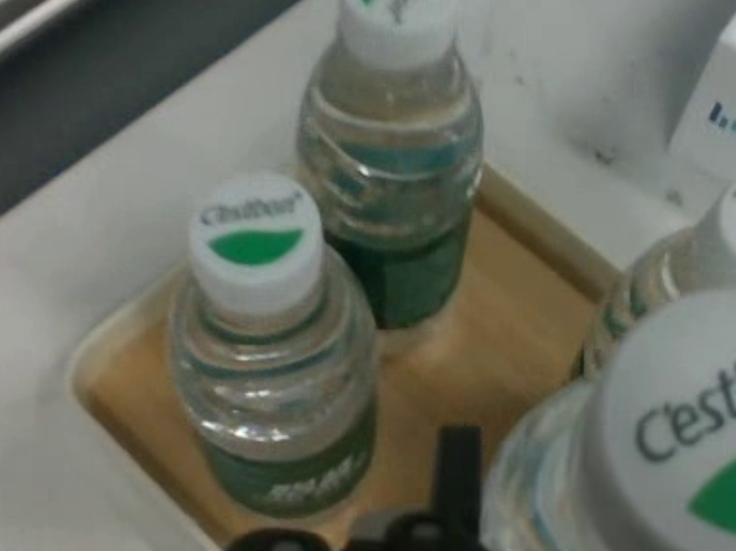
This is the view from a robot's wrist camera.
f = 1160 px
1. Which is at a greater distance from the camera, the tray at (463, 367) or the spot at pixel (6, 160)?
the spot at pixel (6, 160)
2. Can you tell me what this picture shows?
Several clear bottles with white caps and green labels are seen from above, with a shallow tan tray with a pale rim on a white surface and dark gripper parts at the bottom edge.
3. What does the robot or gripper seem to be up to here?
Reaching toward bottled drinks
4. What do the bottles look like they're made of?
They look like they're made of clear plastic.
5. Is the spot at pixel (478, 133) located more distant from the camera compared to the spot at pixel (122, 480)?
no
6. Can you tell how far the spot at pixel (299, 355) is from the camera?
296 millimetres
